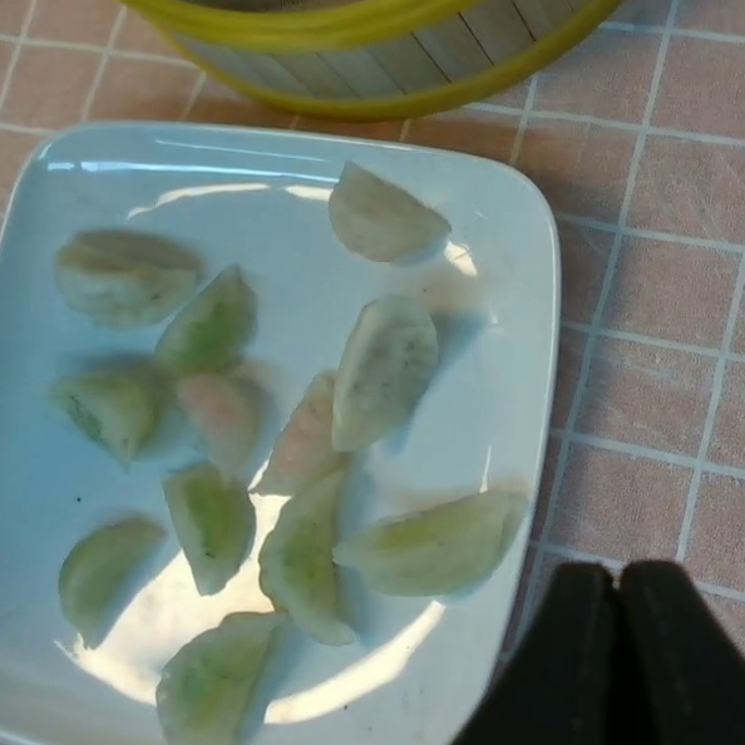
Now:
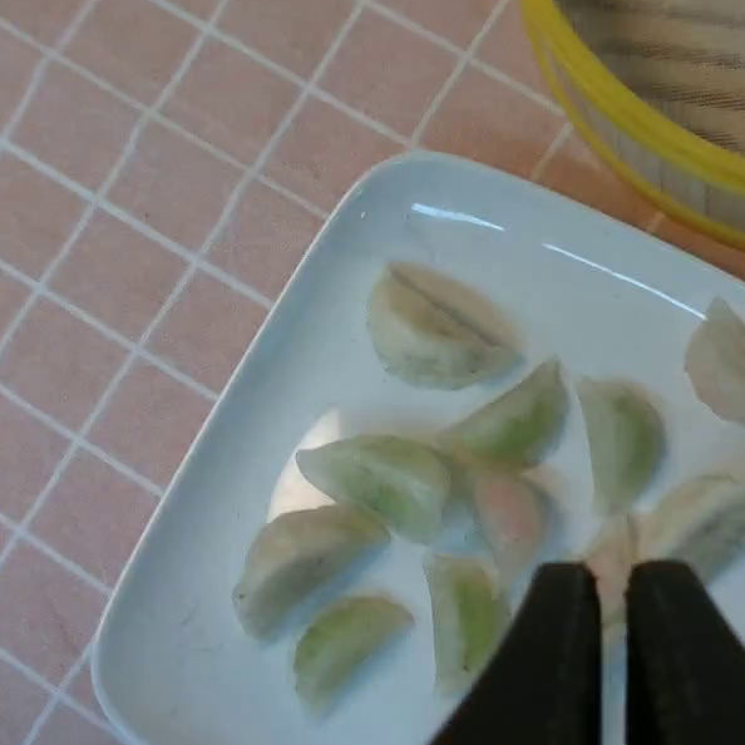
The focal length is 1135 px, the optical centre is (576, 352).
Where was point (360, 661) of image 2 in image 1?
[125, 582]
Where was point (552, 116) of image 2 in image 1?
[188, 70]
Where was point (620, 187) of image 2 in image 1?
[258, 108]
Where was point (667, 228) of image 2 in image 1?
[303, 125]
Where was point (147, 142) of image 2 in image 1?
out of view
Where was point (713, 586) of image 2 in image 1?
[412, 412]
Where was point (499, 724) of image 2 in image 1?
on the gripper
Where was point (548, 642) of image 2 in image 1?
on the gripper
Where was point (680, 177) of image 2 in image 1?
[257, 60]
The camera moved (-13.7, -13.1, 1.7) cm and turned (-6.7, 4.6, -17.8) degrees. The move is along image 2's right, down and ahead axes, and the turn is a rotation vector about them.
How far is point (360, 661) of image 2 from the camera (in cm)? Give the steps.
Match in image 1: (125, 582)
Lens distortion: small
Without the rotation = (125, 582) rotated by (6.7, -4.6, 17.8) degrees = (-8, 288)
Disparity in y = 288 - 661 = -373 px
Pixels from centre = 288 - 352 = -64 px
Depth = (focal length × move down - pixels from centre × move ahead) / disparity = (1135 × (-13.1) - (-64) × 1.7) / (-373) = (-14868.5 - (-108.8)) / (-373) = -14759.7 / (-373) = 39.6 cm
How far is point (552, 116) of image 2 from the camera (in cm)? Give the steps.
Match in image 1: (188, 70)
Lens distortion: small
Without the rotation = (188, 70) rotated by (6.7, -4.6, 17.8) degrees = (200, -214)
Disparity in x = 200 - 552 = -352 px
Pixels from centre = 200 - 576 = -376 px
Depth = (focal length × move right - pixels from centre × move ahead) / disparity = (1135 × (-13.7) - (-376) × 1.7) / (-352) = (-15549.5 - (-639.2)) / (-352) = -14910.3 / (-352) = 42.4 cm
